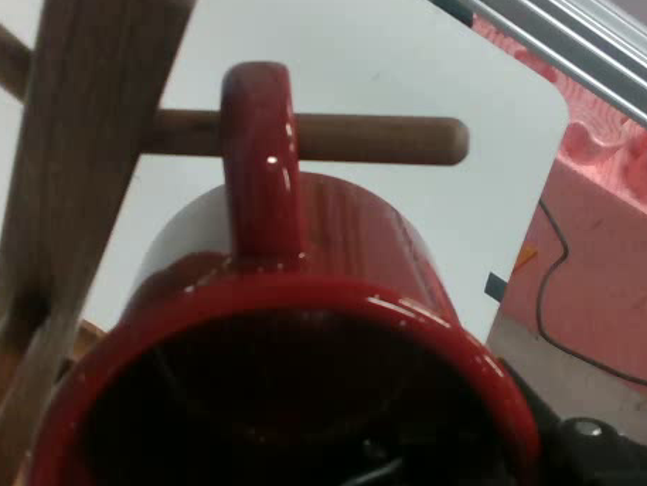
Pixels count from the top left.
depth at the spot at (x=361, y=139) ... 15 cm
the horizontal peg located at (x=381, y=139) distance from viewpoint ... 15 cm
the spot at (x=609, y=369) vs the spot at (x=456, y=80) farther ... the spot at (x=609, y=369)
the spot at (x=268, y=207) depth value ... 13 cm
deeper object, the spot at (x=568, y=252) vs the spot at (x=483, y=46) ... the spot at (x=568, y=252)
straight-line distance the spot at (x=583, y=320) to the horizontal peg located at (x=381, y=139) ... 114 cm
the spot at (x=583, y=320) z distance from camera ... 122 cm
